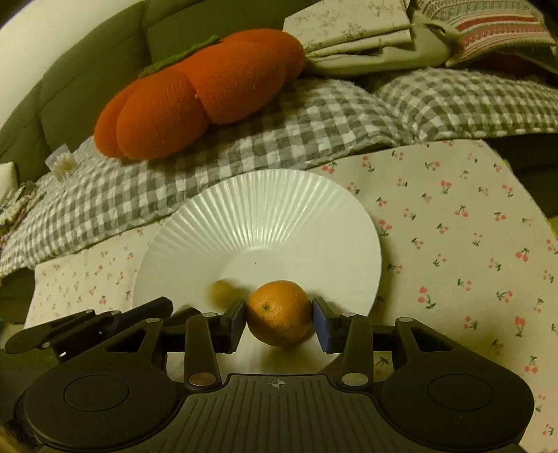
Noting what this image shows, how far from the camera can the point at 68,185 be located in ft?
1.281

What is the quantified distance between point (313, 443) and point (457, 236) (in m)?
0.221

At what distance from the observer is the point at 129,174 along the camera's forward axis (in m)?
0.329

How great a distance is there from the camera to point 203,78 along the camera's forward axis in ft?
0.826

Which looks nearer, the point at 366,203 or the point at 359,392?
the point at 359,392

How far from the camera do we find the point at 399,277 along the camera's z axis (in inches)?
7.57

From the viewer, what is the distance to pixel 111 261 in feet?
1.007

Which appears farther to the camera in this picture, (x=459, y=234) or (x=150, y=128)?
(x=150, y=128)

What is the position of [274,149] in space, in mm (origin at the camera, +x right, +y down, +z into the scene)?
(-5, -108, 294)

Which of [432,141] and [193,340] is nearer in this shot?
[193,340]

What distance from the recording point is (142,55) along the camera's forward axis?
585 mm

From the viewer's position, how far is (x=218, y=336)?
0.095 meters

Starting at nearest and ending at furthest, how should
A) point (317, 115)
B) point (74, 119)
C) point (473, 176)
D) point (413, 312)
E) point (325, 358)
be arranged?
point (325, 358) → point (413, 312) → point (473, 176) → point (317, 115) → point (74, 119)

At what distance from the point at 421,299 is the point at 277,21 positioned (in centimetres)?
73.6

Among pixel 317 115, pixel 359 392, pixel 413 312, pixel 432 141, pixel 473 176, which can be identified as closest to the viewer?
pixel 359 392

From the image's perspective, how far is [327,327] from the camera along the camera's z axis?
0.102 metres

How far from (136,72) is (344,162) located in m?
0.767

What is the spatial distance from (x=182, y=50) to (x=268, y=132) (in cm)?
58.2

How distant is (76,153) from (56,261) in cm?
47.0

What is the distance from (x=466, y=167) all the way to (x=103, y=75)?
989 millimetres

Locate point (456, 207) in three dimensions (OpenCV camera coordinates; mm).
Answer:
(172, -32, 209)

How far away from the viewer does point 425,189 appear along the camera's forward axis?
0.233 m

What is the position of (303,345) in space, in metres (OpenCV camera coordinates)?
(0.015, 0.065, 0.152)
